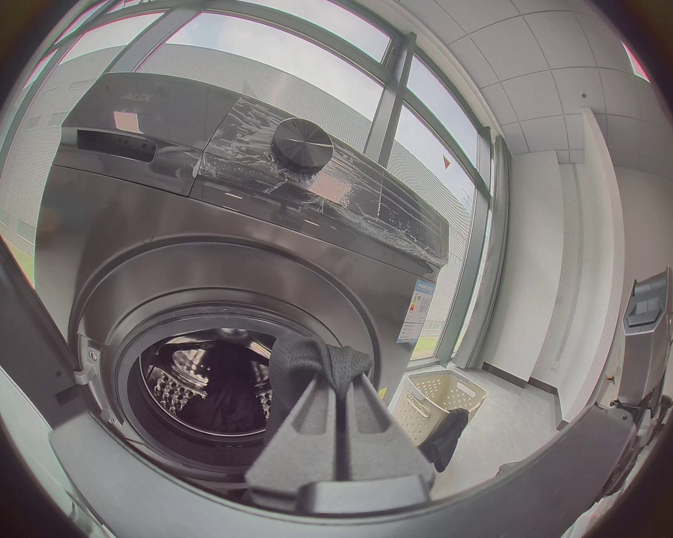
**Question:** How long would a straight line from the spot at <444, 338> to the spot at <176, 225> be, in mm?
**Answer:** 2044 mm

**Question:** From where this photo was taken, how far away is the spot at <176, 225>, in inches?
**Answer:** 4.8 in

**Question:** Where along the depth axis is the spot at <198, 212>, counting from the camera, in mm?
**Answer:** 128 mm

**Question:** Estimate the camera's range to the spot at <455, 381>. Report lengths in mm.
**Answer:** 704 mm

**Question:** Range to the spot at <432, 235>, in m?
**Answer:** 0.269 m

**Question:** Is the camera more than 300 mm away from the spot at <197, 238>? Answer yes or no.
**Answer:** No

